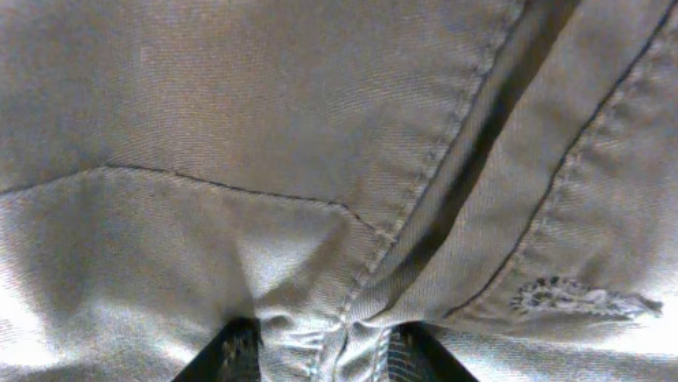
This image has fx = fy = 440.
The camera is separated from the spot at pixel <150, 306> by 9 cm.
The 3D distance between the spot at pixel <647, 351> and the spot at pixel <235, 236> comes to 10 cm.
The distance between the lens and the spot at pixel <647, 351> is 11 cm.
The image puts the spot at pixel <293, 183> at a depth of 8 cm.
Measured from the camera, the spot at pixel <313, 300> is 9 cm away.
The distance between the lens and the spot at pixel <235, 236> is 8 cm.
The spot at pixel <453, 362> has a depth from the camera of 7 cm.
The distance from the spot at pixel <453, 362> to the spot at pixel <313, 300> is 3 cm.
